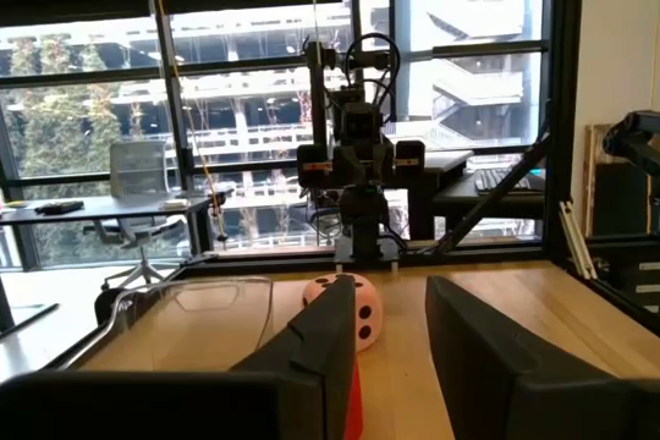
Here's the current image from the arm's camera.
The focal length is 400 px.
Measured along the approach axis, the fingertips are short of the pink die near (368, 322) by 293 millimetres.
